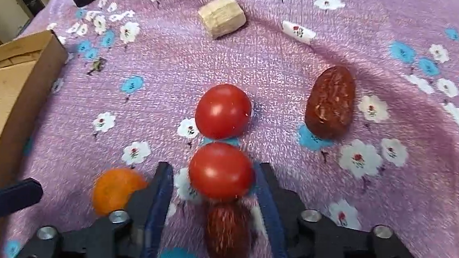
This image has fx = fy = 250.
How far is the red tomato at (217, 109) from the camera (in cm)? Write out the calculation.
Physical size ≈ 2.9 cm
Edges: (199, 100), (246, 124)
Size in pixels = √((246 - 199)² + (124 - 100)²) = 53 px
Depth = focal length × physical size / size in pixels = 250 × 2.9 / 53 = 13.7 cm
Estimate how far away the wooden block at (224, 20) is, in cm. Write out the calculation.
Physical size ≈ 3.0 cm
Edges: (212, 0), (232, 32)
Size in pixels = √((232 - 212)² + (32 - 0)²) = 38 px
Depth = focal length × physical size / size in pixels = 250 × 3.0 / 38 = 19.7 cm
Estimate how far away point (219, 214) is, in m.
0.111
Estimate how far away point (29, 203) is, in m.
0.123
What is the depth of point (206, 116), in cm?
13.7
